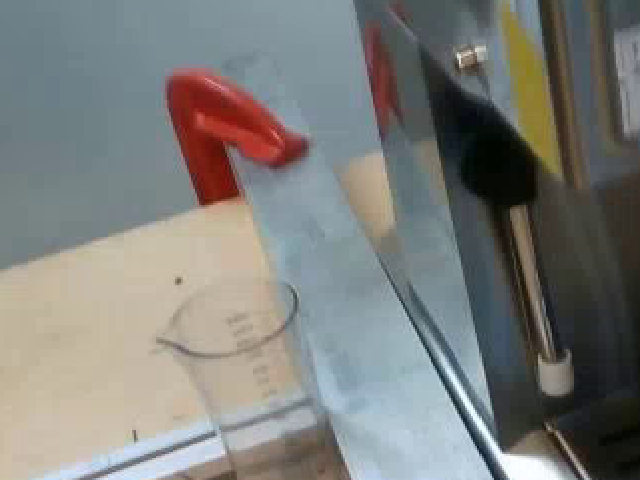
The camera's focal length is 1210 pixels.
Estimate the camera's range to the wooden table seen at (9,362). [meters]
0.696 meters

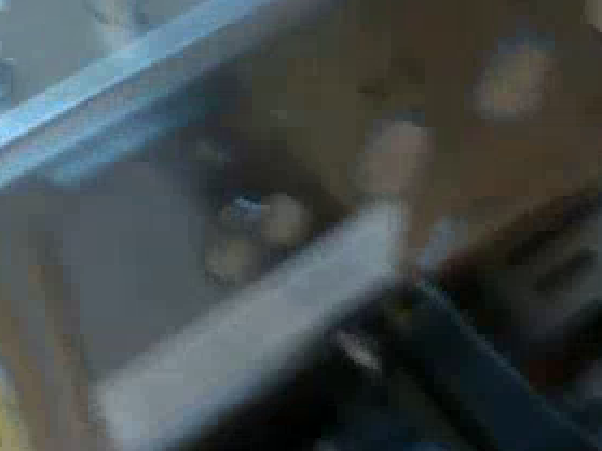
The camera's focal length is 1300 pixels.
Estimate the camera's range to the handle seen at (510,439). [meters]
0.280 meters

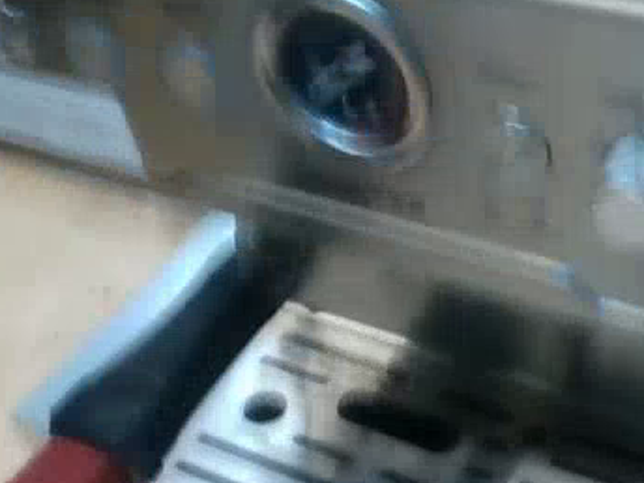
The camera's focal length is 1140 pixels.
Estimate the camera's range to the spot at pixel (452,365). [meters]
0.486 meters

